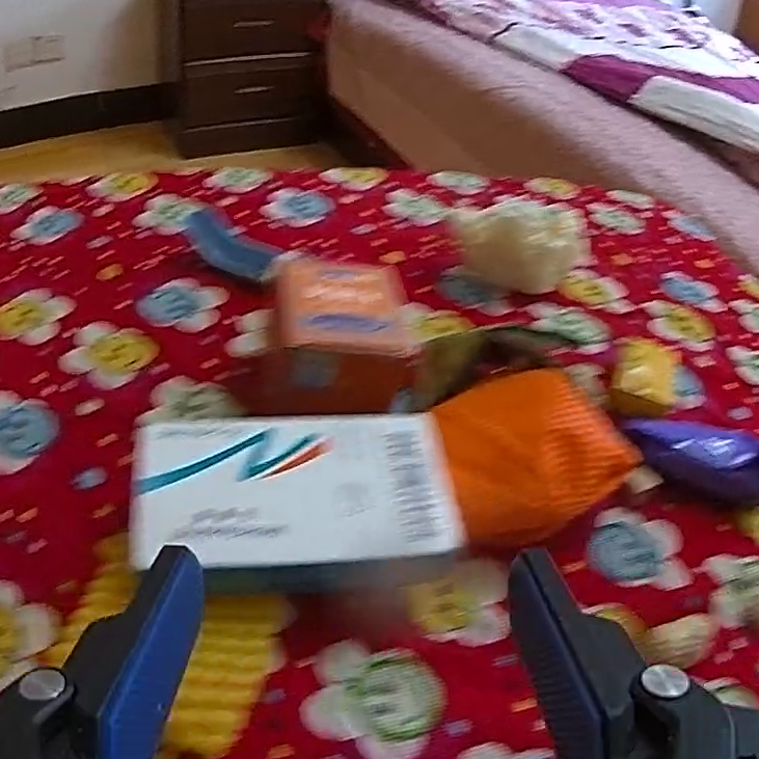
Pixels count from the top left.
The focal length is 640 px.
**In a per-half count of items, which half's total, right or left, does the crumpled white wad add to?**
right

**Suppose the arm on whichever side of the frame is closer handles the small yellow packet at (647, 374). Is that the left-side arm?**
no

**To give the crumpled white wad more sideways clearance from the small yellow packet at (647, 374), which way should the crumpled white wad be slid in the image, left or right?**
left

